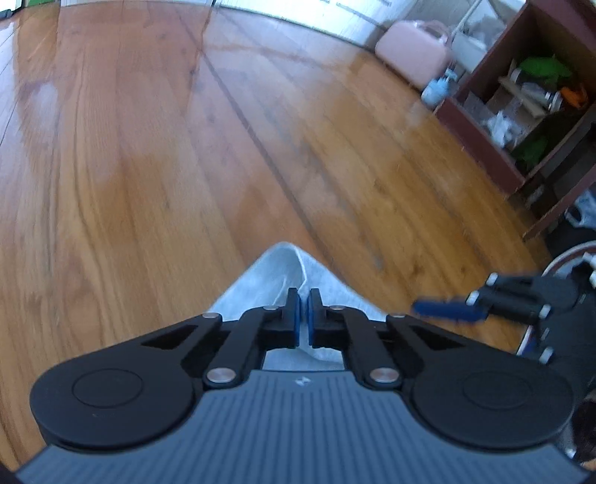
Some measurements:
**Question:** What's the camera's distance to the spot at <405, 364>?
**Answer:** ~0.076 m

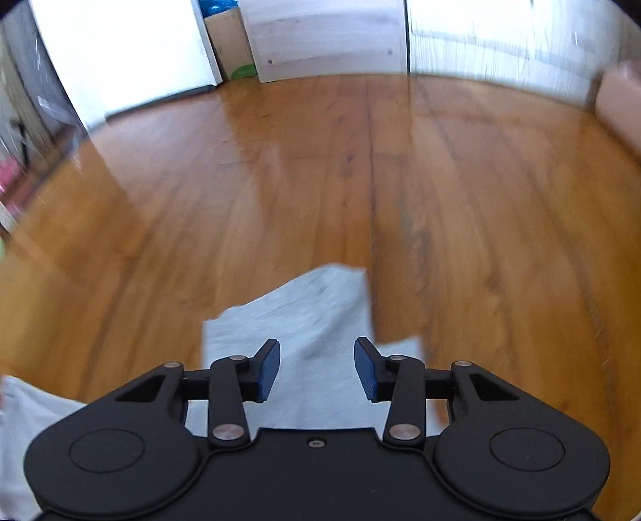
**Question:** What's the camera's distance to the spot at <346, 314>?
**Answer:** ~0.271 m

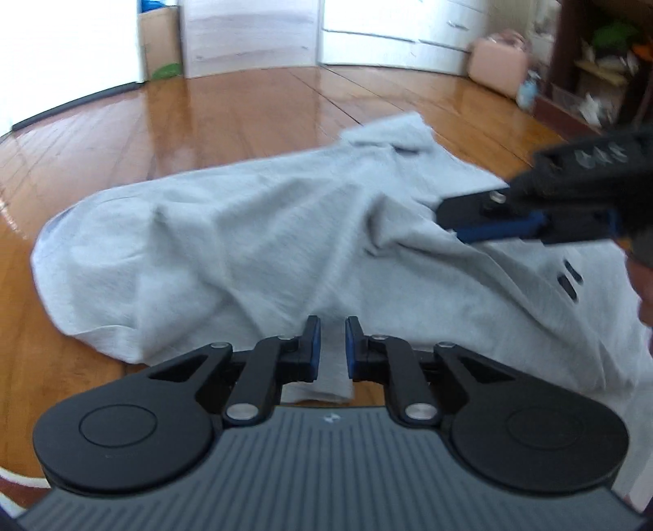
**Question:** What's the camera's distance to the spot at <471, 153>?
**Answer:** ~0.482 m

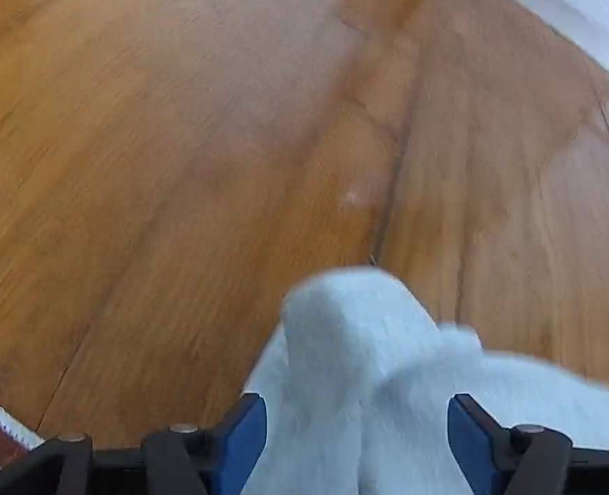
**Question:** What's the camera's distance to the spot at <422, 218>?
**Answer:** ~0.367 m

